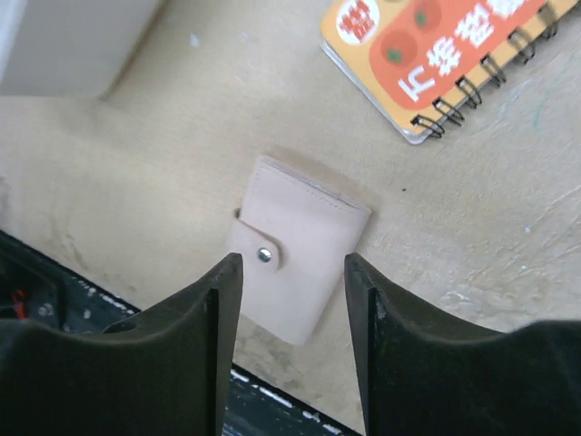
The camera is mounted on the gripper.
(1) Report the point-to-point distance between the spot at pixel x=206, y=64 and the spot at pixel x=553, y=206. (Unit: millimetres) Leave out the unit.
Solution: 213
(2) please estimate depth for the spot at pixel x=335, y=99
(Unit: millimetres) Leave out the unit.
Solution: 199
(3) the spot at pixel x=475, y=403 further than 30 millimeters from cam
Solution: Yes.
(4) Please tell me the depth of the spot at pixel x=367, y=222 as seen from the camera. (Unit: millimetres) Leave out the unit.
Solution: 210
